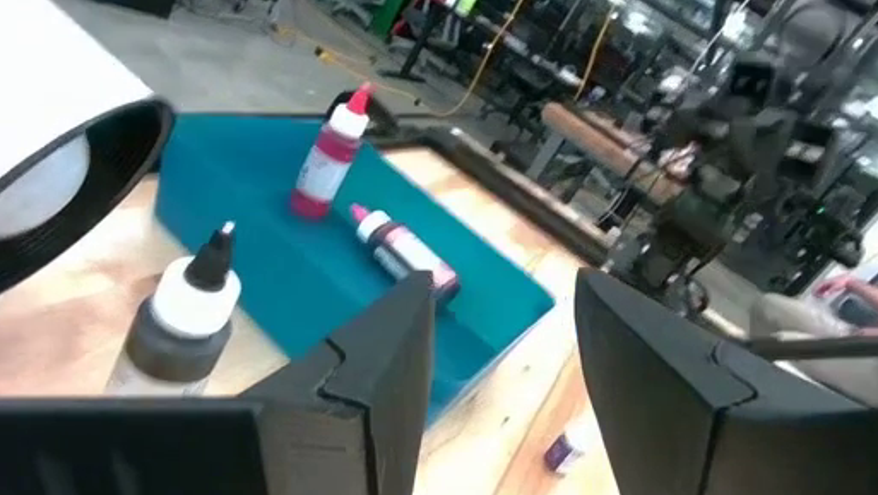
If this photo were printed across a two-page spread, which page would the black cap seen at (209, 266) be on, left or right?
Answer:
left
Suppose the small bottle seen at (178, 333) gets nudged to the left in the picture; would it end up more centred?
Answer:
no
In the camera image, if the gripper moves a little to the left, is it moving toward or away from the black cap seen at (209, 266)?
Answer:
toward
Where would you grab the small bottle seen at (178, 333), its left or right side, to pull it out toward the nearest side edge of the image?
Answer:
left
